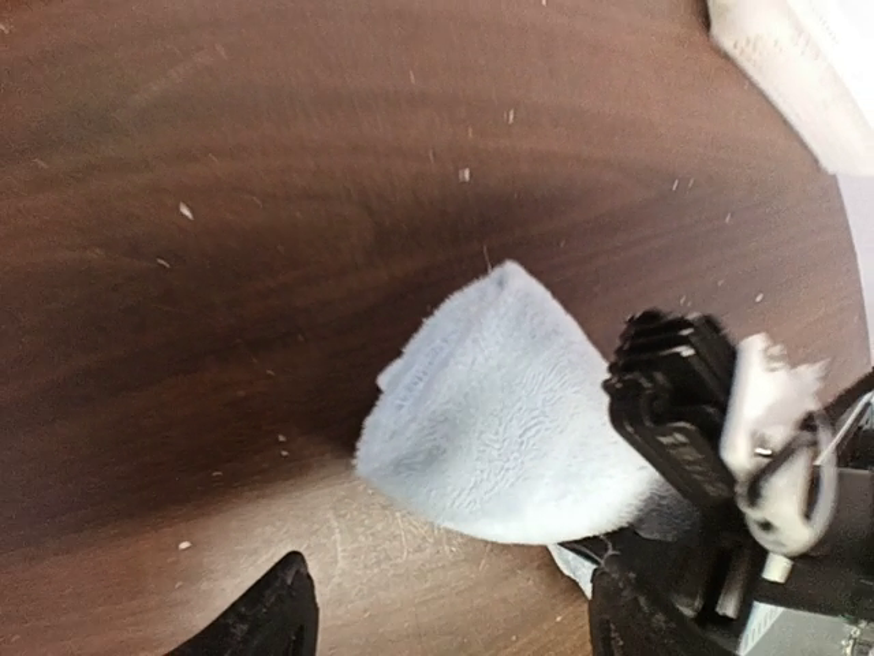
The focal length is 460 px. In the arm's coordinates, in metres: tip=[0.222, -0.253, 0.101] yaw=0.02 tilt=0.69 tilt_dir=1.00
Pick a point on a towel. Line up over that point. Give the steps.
Towel: pixel (489, 438)
Spot straight below the gripper: (360, 501)
Error right in the image ~ 0.035 m
Error up in the image ~ 0.027 m
Image right, in the arm's axes = (cos(yaw), sin(yaw)) = (cos(0.02), sin(0.02)) = (1.000, 0.020)
Image up, in the arm's axes = (-sin(yaw), cos(yaw)) = (-0.020, 1.000)
Move = error right * image right + error up * image up = 0.035 * (1.000, 0.020) + 0.027 * (-0.020, 1.000) = (0.034, 0.028) m
Goal = tip + move = (0.222, -0.253) + (0.034, 0.028) = (0.256, -0.225) m
Length of the move = sqrt(0.034**2 + 0.028**2) = 0.044 m
Lined up before moving (within 0.02 m)? 0.044 >= 0.02, so no
